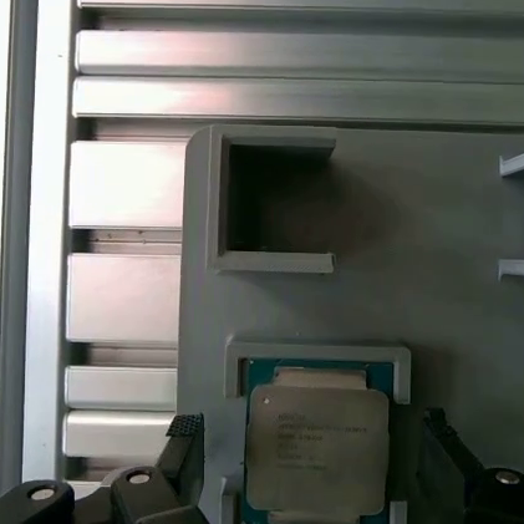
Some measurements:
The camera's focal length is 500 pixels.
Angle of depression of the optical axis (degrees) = 87
